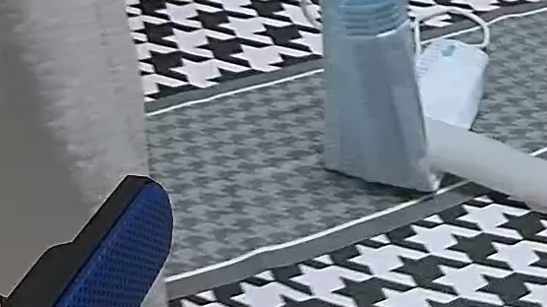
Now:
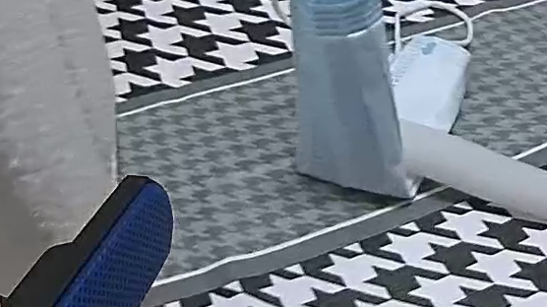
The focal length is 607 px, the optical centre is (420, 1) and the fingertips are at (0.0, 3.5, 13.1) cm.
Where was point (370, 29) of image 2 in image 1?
[399, 29]
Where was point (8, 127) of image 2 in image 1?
[66, 115]
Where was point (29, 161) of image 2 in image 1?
[82, 149]
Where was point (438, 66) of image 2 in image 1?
[458, 67]
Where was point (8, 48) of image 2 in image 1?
[66, 41]
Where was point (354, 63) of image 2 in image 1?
[383, 62]
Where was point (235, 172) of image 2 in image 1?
[263, 168]
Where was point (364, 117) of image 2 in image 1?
[391, 115]
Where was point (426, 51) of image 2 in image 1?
[446, 53]
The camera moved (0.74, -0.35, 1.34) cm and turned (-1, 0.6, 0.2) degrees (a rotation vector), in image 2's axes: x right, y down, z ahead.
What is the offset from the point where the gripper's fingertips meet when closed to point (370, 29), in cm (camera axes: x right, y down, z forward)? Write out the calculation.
In image 1: (399, 29)
Lens distortion: small
Corrected for the turn = (399, 29) rotated by (1, -0.6, -0.2) degrees = (393, 18)
Parallax in x = 393 - 370 = 23 px
Pixels from centre = 393 - 420 = -27 px
Depth = (focal length * move right - pixels from centre * move ahead) / parallax = (607 * 0.74 - (-27) * 1.34) / 23 = (449.18 - (-36.18)) / 23 = 485.36 / 23 = 21.1 cm
Right of the camera = (x - centre x) * depth / focal length = (370 - 420) * 21.1 / 607 = -1.7 cm
Down from the camera = (y - centre y) * depth / focal length = (29 - 1) * 21.1 / 607 = 1.0 cm
Offset = (right, down, depth) - fingertips = (-1.7, 1.0, 21.1) - (0.0, 3.5, 13.1) = (-1.7, -2.5, 8.0) cm
If I closed now, would that point be between the fingertips? no
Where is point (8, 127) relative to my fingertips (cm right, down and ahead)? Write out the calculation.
In image 1: (66, 115)
Lens distortion: too large to triangulate
Depth: about 11.2 cm
Right of the camera: about -9.3 cm
Down from the camera: about 2.8 cm
Offset = (right, down, depth) - fingertips = (-9.3, 2.8, 11.2) - (0.0, 3.5, 13.1) = (-9.3, -0.7, -1.9) cm
If I closed now, would that point be between the fingertips? no
